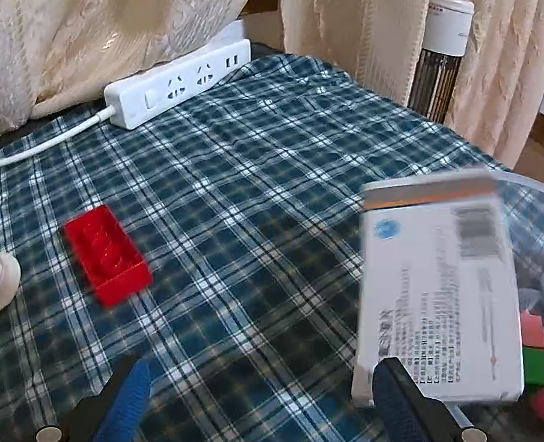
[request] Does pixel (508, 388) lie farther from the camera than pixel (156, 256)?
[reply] no
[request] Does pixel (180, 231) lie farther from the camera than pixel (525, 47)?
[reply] no
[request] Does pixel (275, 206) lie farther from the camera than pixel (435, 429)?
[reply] yes
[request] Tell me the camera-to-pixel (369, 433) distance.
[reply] I'd say 14.3 cm.
